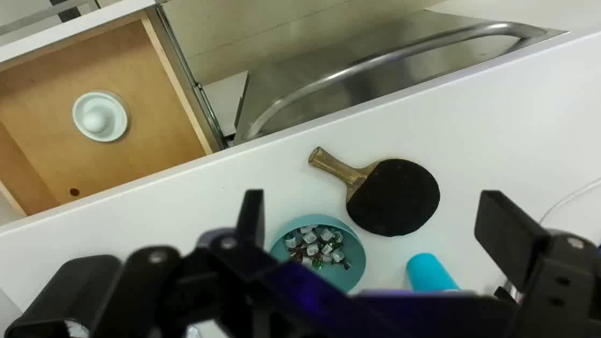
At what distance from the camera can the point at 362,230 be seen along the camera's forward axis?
73.3 centimetres

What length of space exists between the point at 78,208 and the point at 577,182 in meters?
0.88

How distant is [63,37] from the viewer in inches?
23.14

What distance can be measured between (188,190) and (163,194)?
4.4cm

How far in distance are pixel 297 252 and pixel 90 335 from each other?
0.66 m

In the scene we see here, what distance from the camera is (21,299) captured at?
29.34 inches

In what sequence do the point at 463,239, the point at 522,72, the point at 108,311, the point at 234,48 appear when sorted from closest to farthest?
1. the point at 108,311
2. the point at 522,72
3. the point at 463,239
4. the point at 234,48

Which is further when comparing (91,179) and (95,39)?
(91,179)

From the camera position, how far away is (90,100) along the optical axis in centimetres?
73.4

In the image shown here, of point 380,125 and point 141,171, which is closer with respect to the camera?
point 380,125

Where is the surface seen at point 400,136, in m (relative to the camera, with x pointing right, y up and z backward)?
(0.163, 0.054, -0.648)

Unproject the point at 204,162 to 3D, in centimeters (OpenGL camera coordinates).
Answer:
(-16.2, 1.1, -66.1)

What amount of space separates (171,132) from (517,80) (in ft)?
2.06

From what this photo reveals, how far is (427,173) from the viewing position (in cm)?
67.8

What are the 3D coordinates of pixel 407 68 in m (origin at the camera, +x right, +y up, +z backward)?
(0.202, 0.190, -0.742)

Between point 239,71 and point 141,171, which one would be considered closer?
point 141,171

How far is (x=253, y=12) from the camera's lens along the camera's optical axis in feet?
4.46

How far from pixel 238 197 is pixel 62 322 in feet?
1.03

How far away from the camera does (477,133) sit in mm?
655

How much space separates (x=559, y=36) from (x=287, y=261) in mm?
699

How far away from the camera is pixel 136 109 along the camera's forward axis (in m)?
0.76

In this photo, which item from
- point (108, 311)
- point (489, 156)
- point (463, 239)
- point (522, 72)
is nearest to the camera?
point (108, 311)

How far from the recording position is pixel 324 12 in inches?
54.70
